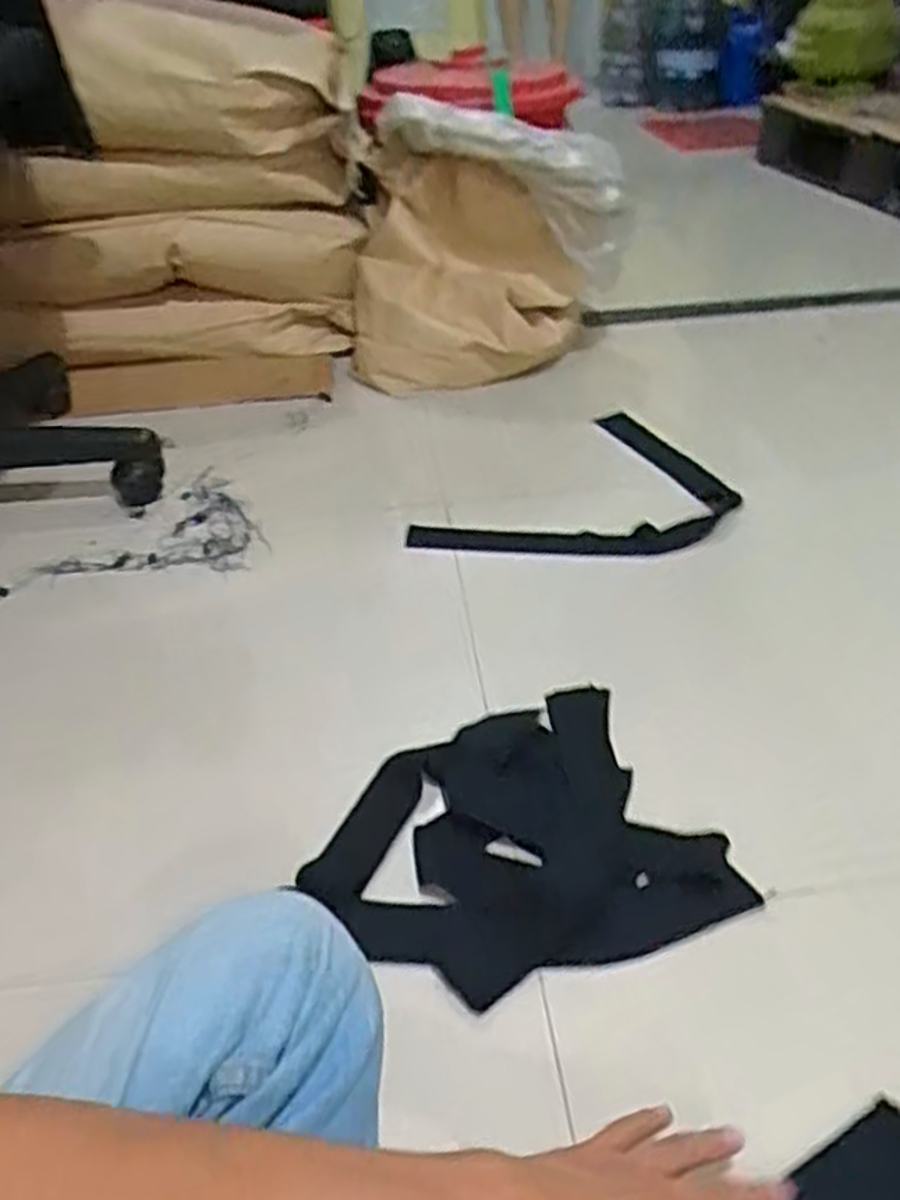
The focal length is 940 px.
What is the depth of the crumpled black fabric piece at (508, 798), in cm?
70.3
